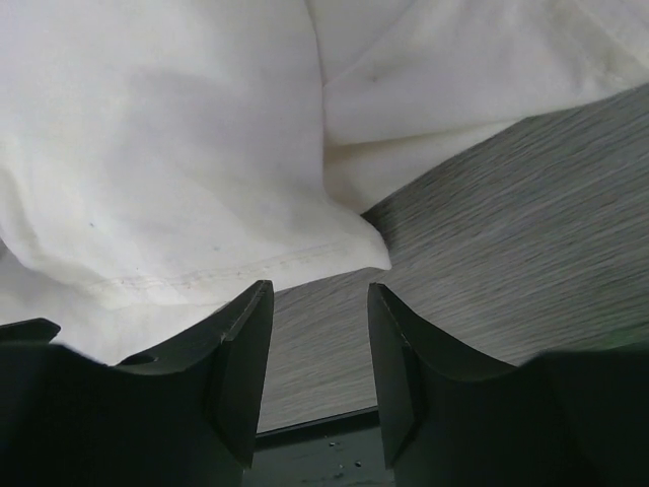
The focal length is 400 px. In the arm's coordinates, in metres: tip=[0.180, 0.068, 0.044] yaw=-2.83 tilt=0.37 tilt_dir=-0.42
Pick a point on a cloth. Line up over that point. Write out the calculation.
Cloth: at (197, 147)
Spot straight below the gripper: (334, 254)
Offset right in the image ≈ -0.055 m
Offset up in the image ≈ 0.042 m
Image right, in the arm's axes = (cos(yaw), sin(yaw)) = (cos(-2.83), sin(-2.83)) = (-0.952, -0.307)
Image up, in the arm's axes = (-sin(yaw), cos(yaw)) = (0.307, -0.952)
Move = offset right * image right + offset up * image up = -0.055 * (-0.952, -0.307) + 0.042 * (0.307, -0.952) = (0.065, -0.023) m
Target = tip + move = (0.180, 0.068) + (0.065, -0.023) = (0.245, 0.045) m
Distance to move = sqrt(0.065^2 + (-0.023)^2) = 0.069 m
Lined up already (within 0.02 m)? 0.069 >= 0.02, so no
